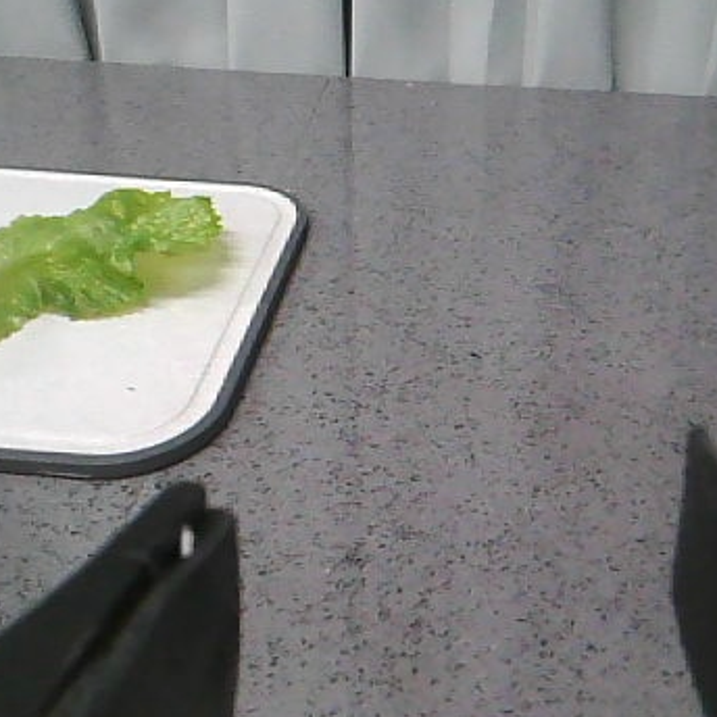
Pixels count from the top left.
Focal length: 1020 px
Would a sideways shift to the camera's left take the gripper away from or toward the lettuce?
=> toward
For the lettuce to stay on its side of the gripper but get farther away, must it move right or left in the camera's view?
=> left
